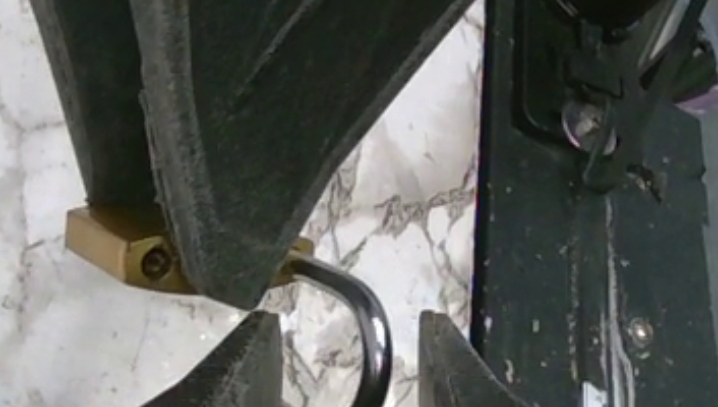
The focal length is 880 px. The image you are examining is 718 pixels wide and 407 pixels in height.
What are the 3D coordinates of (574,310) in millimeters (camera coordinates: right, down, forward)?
(90, 44, 362)

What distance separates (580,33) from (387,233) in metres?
0.162

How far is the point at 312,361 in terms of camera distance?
0.989ft

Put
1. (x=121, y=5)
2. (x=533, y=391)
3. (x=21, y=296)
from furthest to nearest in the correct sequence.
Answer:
(x=533, y=391)
(x=21, y=296)
(x=121, y=5)

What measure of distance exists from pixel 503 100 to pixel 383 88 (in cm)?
26.3

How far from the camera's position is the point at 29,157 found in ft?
0.942

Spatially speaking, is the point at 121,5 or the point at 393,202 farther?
the point at 393,202

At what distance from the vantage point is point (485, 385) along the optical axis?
0.107 meters

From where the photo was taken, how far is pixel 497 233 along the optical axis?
0.362 m

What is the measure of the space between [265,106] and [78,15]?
42mm

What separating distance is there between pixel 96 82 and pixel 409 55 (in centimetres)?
5.9

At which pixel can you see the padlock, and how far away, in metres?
[116,245], 0.148 metres

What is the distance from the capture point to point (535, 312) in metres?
0.353

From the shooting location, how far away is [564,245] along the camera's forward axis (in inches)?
14.80

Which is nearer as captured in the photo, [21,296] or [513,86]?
[21,296]

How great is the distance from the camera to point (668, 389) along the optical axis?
0.365 meters

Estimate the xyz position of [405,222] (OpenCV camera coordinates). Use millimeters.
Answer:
(19, 8, 345)

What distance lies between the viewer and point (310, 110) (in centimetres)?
14.4
